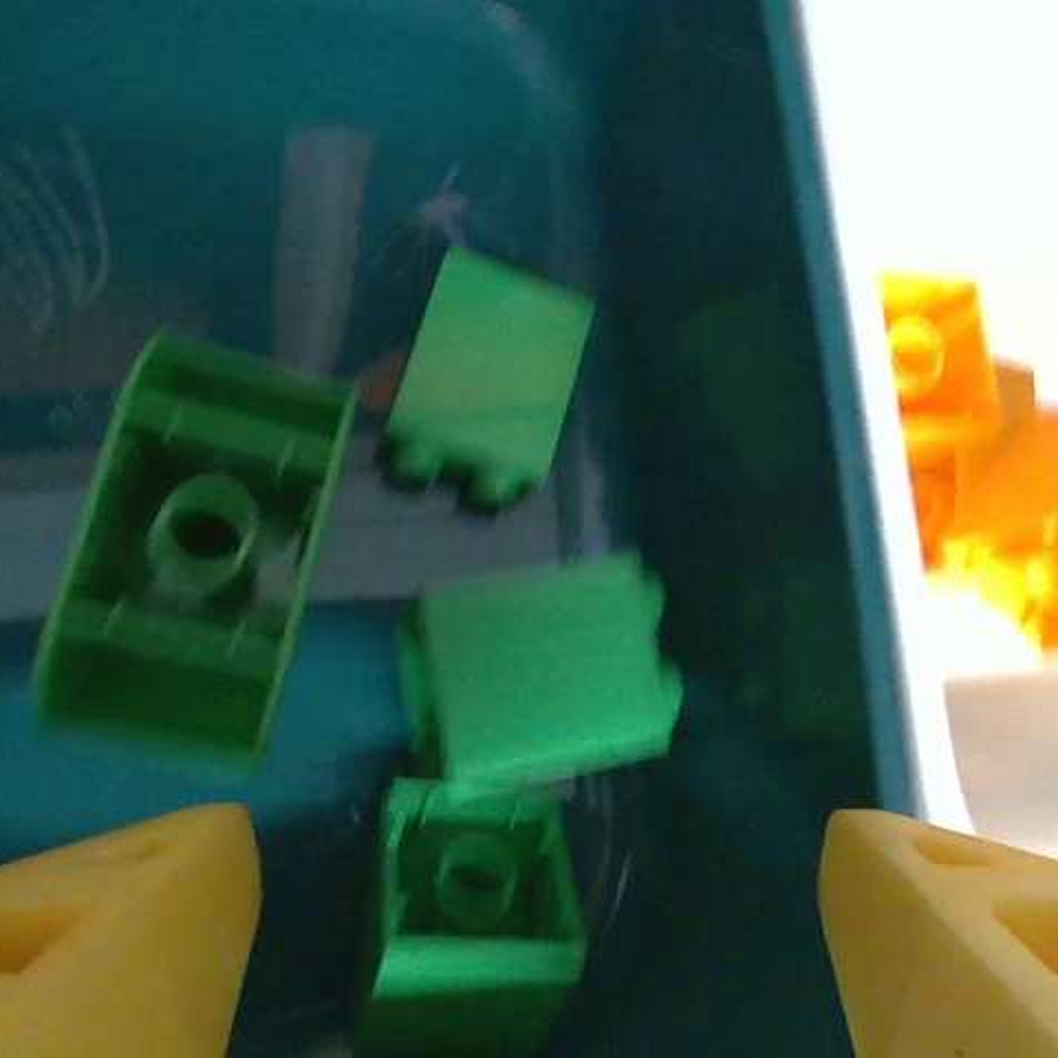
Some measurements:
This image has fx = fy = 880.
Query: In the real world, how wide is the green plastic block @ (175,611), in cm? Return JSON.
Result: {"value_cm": 3.1}
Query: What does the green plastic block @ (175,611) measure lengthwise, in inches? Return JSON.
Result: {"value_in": 2.3}
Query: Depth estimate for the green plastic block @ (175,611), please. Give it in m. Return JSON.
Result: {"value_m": 0.122}
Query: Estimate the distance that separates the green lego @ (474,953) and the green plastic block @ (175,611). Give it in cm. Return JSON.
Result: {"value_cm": 6.8}
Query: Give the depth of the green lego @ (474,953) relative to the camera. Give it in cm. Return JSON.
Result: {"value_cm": 13.2}
